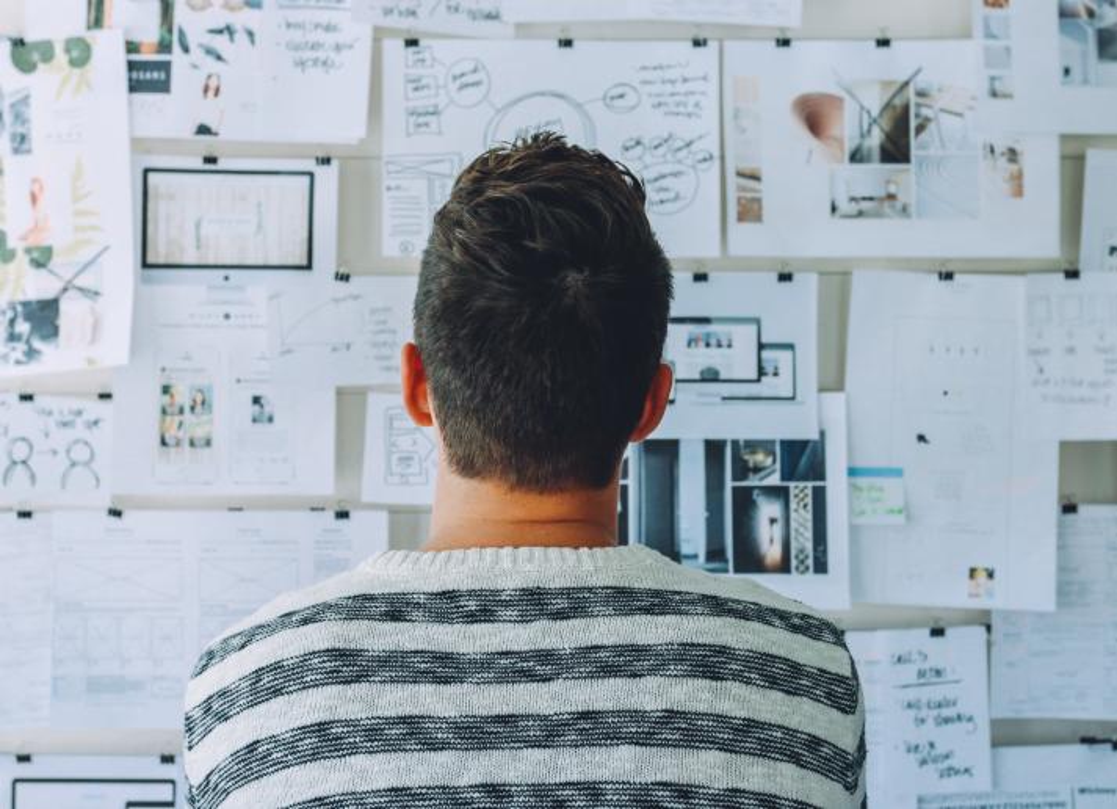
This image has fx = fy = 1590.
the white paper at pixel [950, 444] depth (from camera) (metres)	2.0
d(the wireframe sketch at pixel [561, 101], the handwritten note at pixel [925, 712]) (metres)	0.9
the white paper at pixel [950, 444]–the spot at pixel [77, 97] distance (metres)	1.2
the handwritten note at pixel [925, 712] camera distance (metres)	2.0
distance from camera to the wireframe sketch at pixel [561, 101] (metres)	2.0
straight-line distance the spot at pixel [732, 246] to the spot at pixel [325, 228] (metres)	0.5
